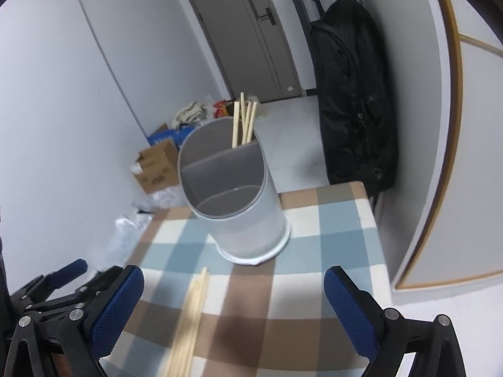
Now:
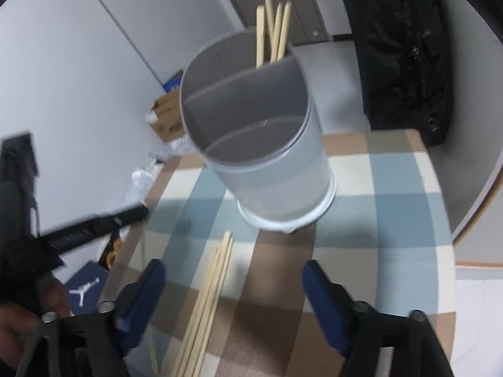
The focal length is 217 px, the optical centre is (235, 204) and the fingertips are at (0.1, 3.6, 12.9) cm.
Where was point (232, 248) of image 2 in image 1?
[209, 279]
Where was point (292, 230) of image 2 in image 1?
[258, 263]
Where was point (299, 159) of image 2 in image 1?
[258, 213]
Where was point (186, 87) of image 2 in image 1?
[183, 159]
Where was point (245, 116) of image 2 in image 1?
[223, 182]
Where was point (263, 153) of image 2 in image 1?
[235, 209]
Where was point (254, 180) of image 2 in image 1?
[229, 227]
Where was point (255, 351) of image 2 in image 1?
[233, 351]
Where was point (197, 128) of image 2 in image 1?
[190, 190]
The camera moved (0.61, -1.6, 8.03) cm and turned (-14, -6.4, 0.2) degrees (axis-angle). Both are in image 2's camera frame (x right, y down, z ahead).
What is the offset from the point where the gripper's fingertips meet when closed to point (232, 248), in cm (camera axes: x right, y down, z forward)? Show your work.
Match in image 1: (209, 279)
Lens distortion: too large to triangulate
Depth by eye ~ 23.4 cm
Right of the camera = (x - centre x) * depth / focal length = (232 - 235) * 23.4 / 217 = -0.3 cm
Down from the camera = (y - centre y) * depth / focal length = (248 - 204) * 23.4 / 217 = 4.7 cm
Offset = (right, down, depth) - fingertips = (-0.3, 4.7, 23.4) - (0.1, 3.6, 12.9) = (-0.4, 1.1, 10.5) cm
Between the fingers? no
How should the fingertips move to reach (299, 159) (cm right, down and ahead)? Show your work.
Match in image 1: (258, 213)
Lens distortion: too large to triangulate
Depth by eye ~ 14.7 cm
Right of the camera ~ 4.5 cm
Down from the camera ~ -3.2 cm
Offset = (right, down, depth) - fingertips = (4.5, -3.2, 14.7) - (0.1, 3.6, 12.9) = (4.4, -6.8, 1.8) cm
Between the fingers? no
